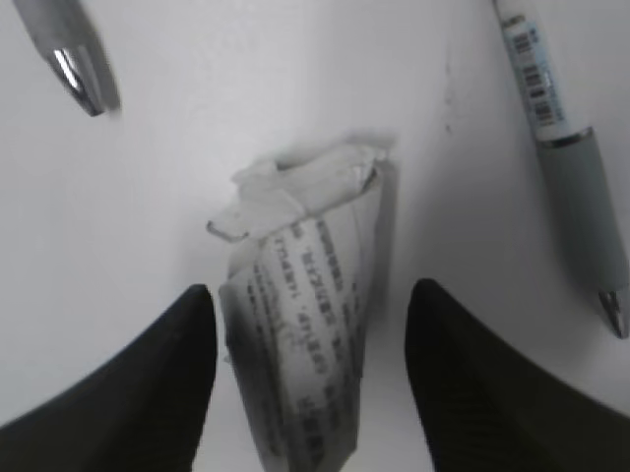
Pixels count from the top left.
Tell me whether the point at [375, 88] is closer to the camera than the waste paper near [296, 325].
No.
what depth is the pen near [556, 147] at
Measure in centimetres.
The pen near [556, 147] appears at a camera distance of 10.8 cm.
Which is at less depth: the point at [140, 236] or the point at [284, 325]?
Looking at the point at [140, 236] and the point at [284, 325], what sits nearer the lens is the point at [284, 325].
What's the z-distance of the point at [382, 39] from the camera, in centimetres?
Measured from the camera, the point at [382, 39] is 11.0 cm away.
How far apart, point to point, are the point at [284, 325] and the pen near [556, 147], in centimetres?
Between the point at [284, 325] and the pen near [556, 147], the distance is 7.1 cm.
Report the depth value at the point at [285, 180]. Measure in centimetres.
Looking through the camera, the point at [285, 180] is about 10.2 cm away.
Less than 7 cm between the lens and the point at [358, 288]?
No.
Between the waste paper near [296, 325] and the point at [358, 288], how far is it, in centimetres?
Going straight from the point at [358, 288] to the waste paper near [296, 325] covers 1.4 cm.
